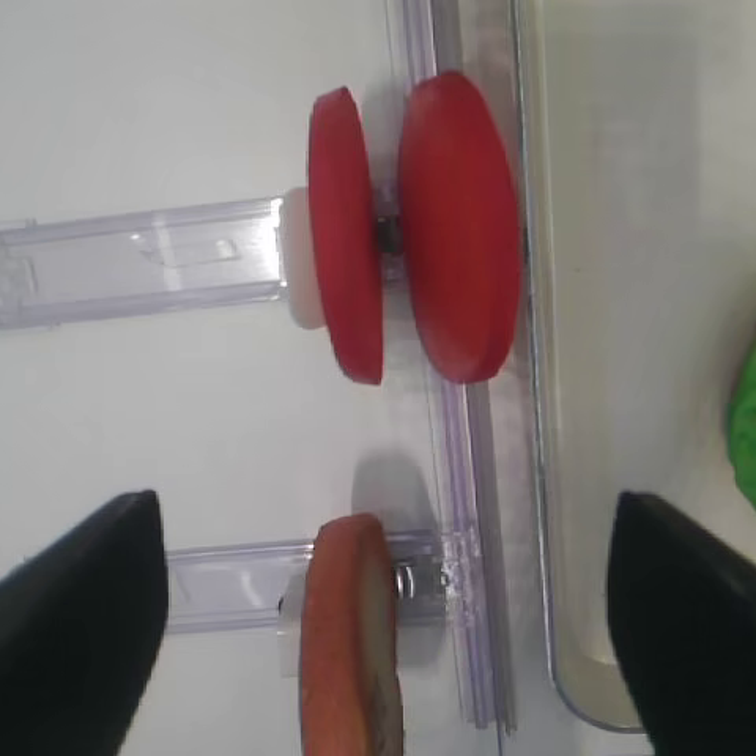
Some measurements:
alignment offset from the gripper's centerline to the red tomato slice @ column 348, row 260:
0.8 centimetres left and 2.2 centimetres up
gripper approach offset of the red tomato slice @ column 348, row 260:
7.3 centimetres
